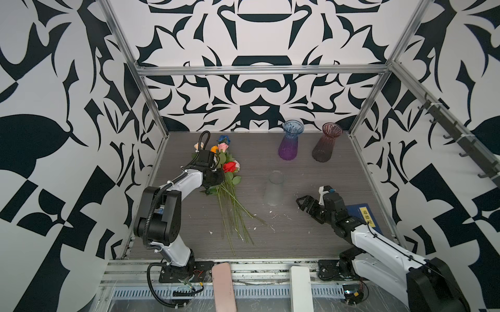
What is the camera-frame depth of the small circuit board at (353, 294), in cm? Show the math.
Opposite edges: (343, 294), (363, 294)
Actual size ≈ 6.9 cm
Apparent size = 363 − 343 = 20 px
Focal length ≈ 200 px
Distance from the camera = focal length × actual size ÷ apparent size = 200 × 6.9 ÷ 20 = 69.0 cm
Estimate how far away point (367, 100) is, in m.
1.103
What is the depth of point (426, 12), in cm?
76.7
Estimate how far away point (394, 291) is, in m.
0.507
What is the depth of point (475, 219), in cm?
59.2
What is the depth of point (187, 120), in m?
1.216
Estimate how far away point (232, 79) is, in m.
1.013
